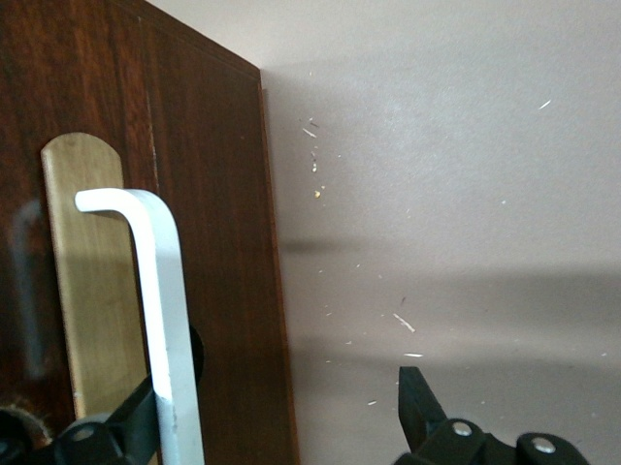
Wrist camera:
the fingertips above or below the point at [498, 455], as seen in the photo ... above
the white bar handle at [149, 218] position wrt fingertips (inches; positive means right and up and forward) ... [-2, 3, -1]
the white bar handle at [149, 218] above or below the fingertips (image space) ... above
